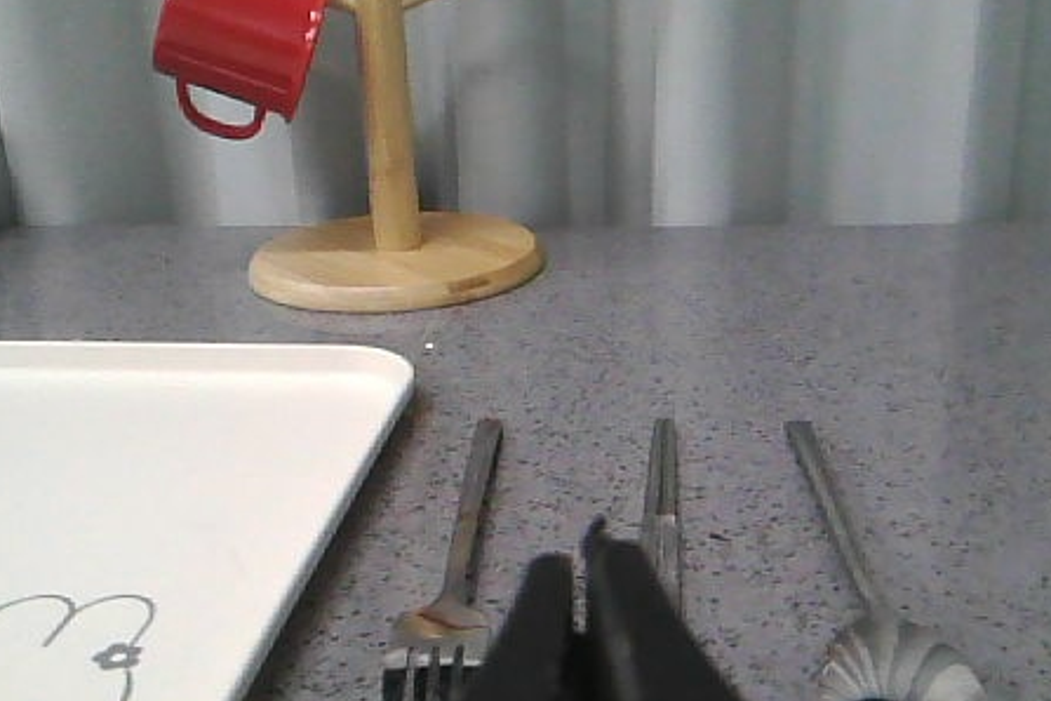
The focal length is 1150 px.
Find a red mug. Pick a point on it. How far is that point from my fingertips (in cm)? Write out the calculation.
Where the fingertips would meet: at (596, 636), depth: about 11.7 cm
Red mug: at (241, 15), depth: about 51.3 cm
Ahead = object depth - fingertip depth = 51.3 - 11.7 = 39.6 cm
Right of the fingertips: about -14.7 cm
Down from the fingertips: about -16.6 cm
Distance = sqrt(ahead^2 + right^2 + down^2) = sqrt(39.6^2 + (-14.7)^2 + (-16.6)^2) = 45.4 cm
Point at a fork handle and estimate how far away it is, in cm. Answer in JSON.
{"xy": [487, 434], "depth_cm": 41.0}
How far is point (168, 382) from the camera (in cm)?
45.7
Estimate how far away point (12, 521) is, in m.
0.358
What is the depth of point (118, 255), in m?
0.633
